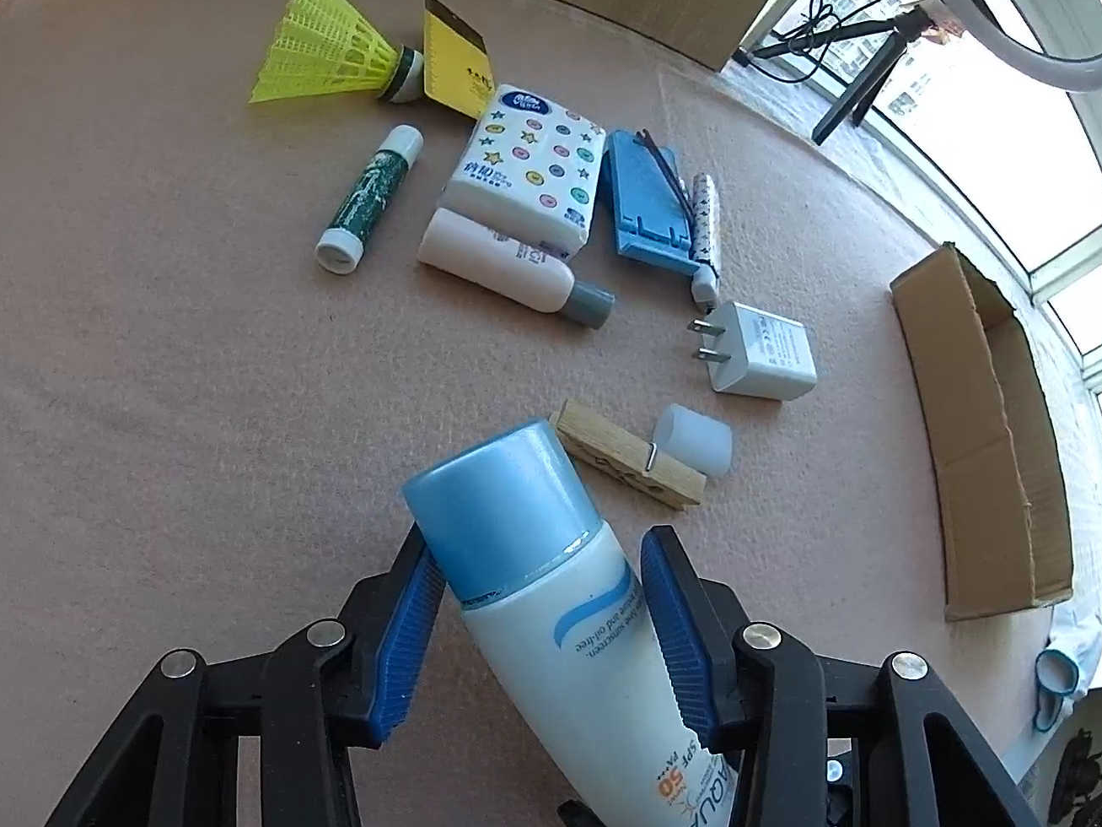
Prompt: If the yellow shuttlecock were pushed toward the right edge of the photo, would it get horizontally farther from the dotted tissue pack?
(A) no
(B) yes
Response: A

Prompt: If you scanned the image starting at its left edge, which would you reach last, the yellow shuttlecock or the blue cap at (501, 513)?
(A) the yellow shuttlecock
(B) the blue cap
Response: B

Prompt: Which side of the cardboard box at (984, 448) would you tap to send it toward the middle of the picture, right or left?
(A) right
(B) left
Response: A

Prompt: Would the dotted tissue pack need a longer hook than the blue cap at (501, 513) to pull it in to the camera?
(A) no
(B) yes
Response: B

